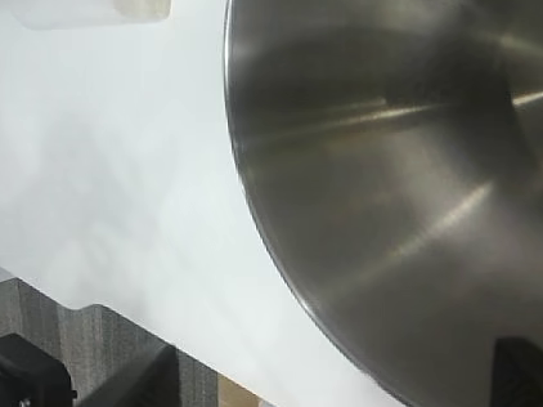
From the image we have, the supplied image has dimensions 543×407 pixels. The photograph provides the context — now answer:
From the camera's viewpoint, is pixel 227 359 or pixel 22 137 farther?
pixel 22 137

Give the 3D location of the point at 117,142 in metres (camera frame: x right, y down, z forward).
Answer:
(-0.094, -0.037, 0.417)

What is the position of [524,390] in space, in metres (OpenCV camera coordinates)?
(0.039, 0.029, 0.100)

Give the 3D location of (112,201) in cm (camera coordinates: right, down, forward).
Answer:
(-10.0, -0.1, 43.0)

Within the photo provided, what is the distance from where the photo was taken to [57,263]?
480mm

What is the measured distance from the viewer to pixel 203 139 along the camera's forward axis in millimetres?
366

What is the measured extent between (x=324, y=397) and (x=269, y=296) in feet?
0.194

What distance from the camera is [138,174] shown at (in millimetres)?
409

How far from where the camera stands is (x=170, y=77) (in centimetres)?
37.5

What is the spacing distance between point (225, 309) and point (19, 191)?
21.0cm

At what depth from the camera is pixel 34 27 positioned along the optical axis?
45.7 cm

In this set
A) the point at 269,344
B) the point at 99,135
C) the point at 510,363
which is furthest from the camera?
the point at 99,135

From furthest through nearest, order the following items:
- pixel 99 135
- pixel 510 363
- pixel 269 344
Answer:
1. pixel 99 135
2. pixel 269 344
3. pixel 510 363

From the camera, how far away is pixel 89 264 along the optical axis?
1.496 feet

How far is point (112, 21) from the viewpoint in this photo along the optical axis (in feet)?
1.315

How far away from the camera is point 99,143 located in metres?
0.430

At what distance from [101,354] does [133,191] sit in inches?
63.22

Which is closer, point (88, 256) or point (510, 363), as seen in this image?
point (510, 363)

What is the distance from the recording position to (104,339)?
6.192ft

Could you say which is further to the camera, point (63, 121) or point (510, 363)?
point (63, 121)

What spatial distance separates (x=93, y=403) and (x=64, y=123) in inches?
14.91

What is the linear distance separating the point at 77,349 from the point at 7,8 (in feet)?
5.439

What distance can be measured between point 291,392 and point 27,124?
0.889 ft
